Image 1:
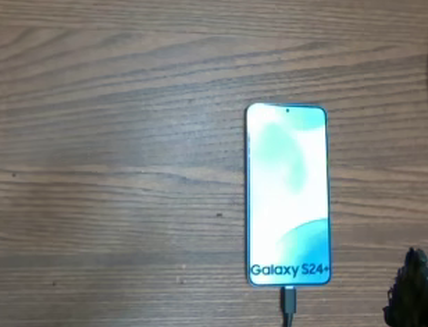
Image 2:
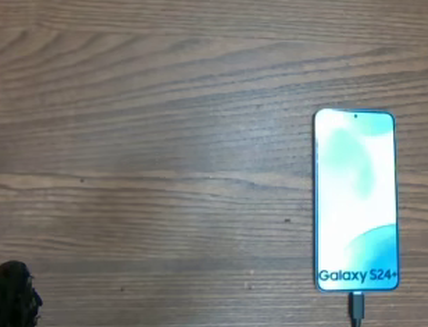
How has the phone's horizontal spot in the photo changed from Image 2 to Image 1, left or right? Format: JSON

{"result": "left"}

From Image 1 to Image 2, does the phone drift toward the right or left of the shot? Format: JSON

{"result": "right"}

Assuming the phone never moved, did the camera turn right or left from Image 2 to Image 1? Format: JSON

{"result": "right"}

